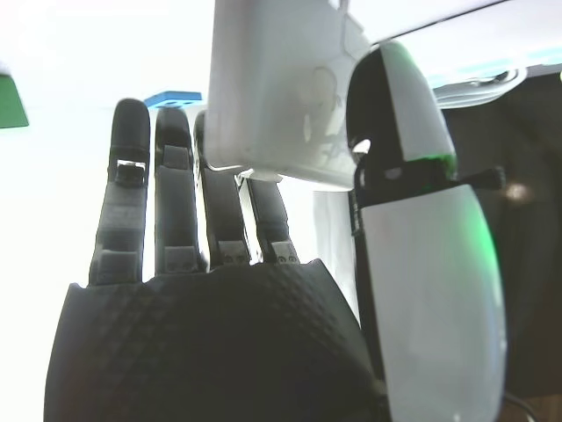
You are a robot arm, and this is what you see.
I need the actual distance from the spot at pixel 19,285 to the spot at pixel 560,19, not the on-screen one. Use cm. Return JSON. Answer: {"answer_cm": 56}
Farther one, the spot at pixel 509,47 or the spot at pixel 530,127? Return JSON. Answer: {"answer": "spot at pixel 530,127"}
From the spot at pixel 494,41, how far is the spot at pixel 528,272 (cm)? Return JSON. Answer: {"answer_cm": 71}
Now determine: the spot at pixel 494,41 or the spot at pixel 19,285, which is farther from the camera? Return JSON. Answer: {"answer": "spot at pixel 19,285"}
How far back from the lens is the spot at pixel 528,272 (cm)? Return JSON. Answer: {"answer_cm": 65}
